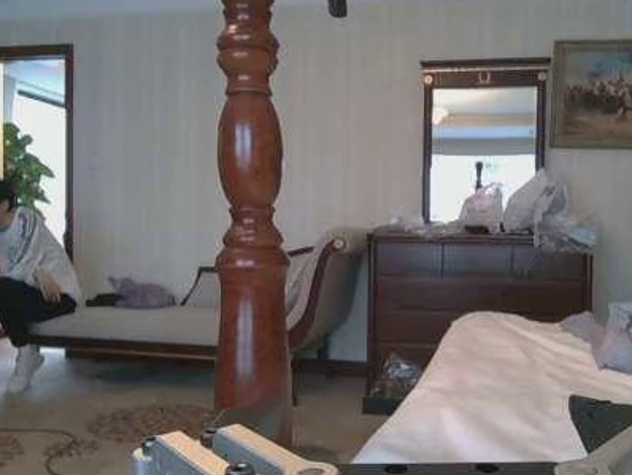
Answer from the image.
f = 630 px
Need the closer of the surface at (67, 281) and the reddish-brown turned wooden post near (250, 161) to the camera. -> the reddish-brown turned wooden post near (250, 161)
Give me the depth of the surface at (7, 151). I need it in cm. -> around 492.4 cm
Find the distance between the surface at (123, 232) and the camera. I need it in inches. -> around 169.9 in
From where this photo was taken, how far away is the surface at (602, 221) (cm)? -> around 342.0 cm
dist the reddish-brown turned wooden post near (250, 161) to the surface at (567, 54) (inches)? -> around 128.0 in
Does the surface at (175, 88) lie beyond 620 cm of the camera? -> no
